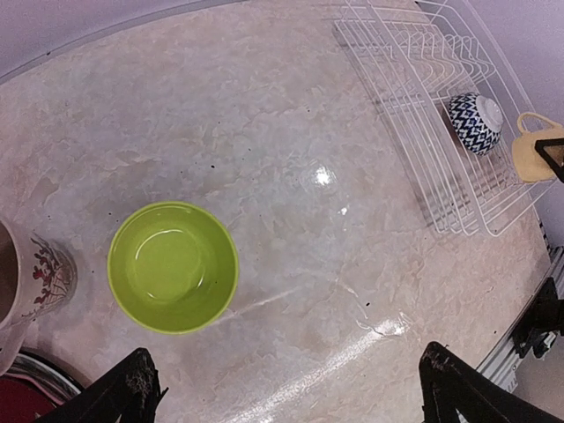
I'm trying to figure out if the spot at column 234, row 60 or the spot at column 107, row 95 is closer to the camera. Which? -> The spot at column 107, row 95
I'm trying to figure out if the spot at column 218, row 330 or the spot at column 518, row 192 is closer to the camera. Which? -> The spot at column 218, row 330
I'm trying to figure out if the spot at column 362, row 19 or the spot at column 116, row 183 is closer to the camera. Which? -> The spot at column 116, row 183
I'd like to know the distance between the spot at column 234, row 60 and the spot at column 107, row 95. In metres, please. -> 0.177m
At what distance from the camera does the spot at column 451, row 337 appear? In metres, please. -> 0.393m
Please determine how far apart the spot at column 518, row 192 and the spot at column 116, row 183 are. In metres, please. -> 0.701m
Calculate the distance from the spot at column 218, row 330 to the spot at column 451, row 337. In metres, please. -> 0.336m
